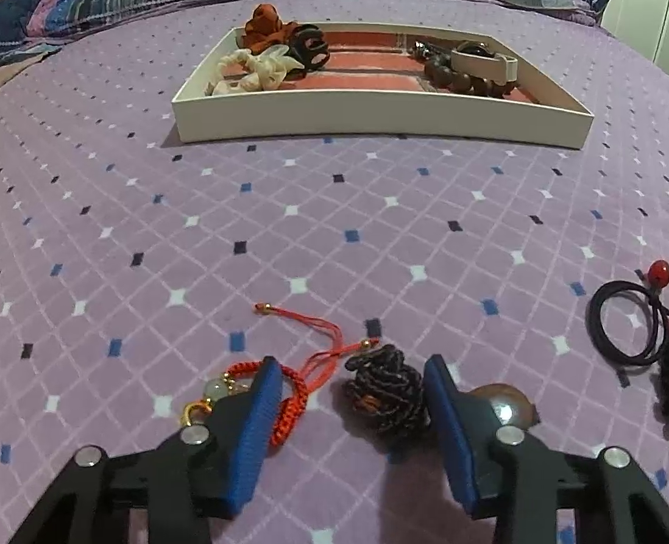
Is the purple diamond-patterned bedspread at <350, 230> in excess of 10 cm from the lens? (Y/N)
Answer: Y
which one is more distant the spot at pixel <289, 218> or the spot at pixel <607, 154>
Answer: The spot at pixel <607, 154>
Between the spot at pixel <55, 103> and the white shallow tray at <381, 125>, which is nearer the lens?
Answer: The white shallow tray at <381, 125>
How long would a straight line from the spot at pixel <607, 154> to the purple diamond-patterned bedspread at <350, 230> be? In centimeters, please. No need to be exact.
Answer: About 26 cm
